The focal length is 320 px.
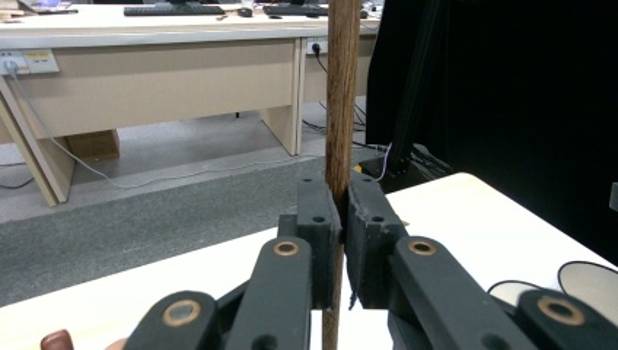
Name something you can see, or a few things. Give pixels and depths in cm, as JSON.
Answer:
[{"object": "dark wooden chopstick", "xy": [343, 95], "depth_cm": 9.0}]

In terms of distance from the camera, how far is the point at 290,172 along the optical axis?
5.764 feet

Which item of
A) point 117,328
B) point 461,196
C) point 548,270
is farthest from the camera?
point 461,196

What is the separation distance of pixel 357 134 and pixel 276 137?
0.561 metres

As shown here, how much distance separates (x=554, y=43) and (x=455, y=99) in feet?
1.404

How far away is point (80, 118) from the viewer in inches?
51.41

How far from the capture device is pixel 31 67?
3.716ft

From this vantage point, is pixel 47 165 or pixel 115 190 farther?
pixel 115 190

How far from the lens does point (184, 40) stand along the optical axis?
4.203 ft

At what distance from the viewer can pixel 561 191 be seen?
108.7cm

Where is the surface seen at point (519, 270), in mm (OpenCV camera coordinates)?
(292, 131, 429)

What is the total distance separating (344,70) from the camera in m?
0.088

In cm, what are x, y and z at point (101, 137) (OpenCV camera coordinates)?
(-112.4, -20.4, 171.1)

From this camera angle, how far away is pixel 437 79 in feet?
4.801

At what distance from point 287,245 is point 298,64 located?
1.617m

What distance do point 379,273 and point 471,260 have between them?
1.402ft

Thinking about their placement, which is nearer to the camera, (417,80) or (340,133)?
(340,133)

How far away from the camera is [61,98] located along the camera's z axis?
1234 mm
